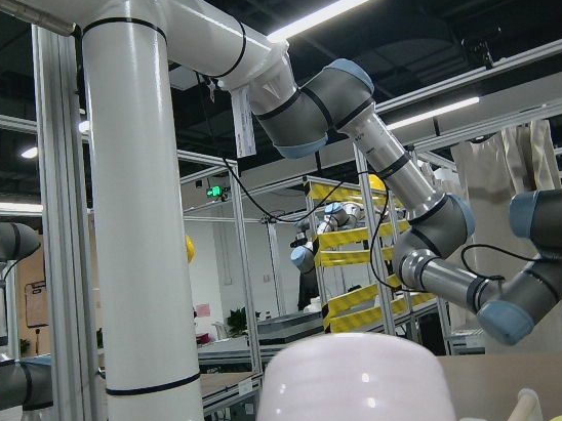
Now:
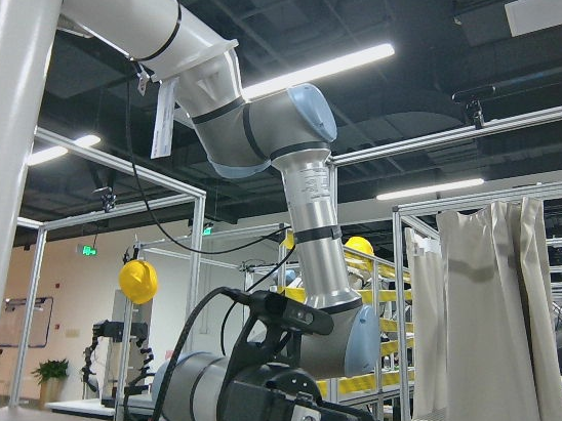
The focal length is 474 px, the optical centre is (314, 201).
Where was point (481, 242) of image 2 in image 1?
[495, 167]
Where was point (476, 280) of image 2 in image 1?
[494, 202]
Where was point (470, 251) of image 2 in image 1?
[486, 177]
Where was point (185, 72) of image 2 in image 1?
[253, 80]
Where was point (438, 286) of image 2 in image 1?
hidden
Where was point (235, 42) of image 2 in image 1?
[285, 43]
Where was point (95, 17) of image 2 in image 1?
[185, 53]
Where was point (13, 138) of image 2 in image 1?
[173, 176]
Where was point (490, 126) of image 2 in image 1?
[500, 65]
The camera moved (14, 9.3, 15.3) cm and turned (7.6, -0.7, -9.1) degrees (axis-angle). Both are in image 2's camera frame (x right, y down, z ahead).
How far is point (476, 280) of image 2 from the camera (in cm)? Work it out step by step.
Same point in image 1: (494, 202)
Lens distortion: small
Corrected for the turn = (494, 202) rotated by (-7.6, 0.7, 9.1) degrees = (496, 295)
Shift in x = 496 - 476 = 20 px
Pixels from centre = 496 - 314 = 182 px
Depth = (focal length * move right - pixels from centre * move ahead) / shift = (474 * 14 - 182 * 15.3) / 20 = (6636 - 2784.6) / 20 = 3851.4 / 20 = 192.6 cm
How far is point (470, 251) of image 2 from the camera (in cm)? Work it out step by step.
Same point in image 1: (486, 177)
Lens distortion: small
Corrected for the turn = (486, 177) rotated by (-7.6, 0.7, 9.1) degrees = (490, 268)
Shift in x = 490 - 470 = 20 px
Pixels from centre = 490 - 314 = 176 px
Depth = (focal length * move right - pixels from centre * move ahead) / shift = (474 * 14 - 176 * 15.3) / 20 = (6636 - 2692.8) / 20 = 3943.2 / 20 = 197.2 cm
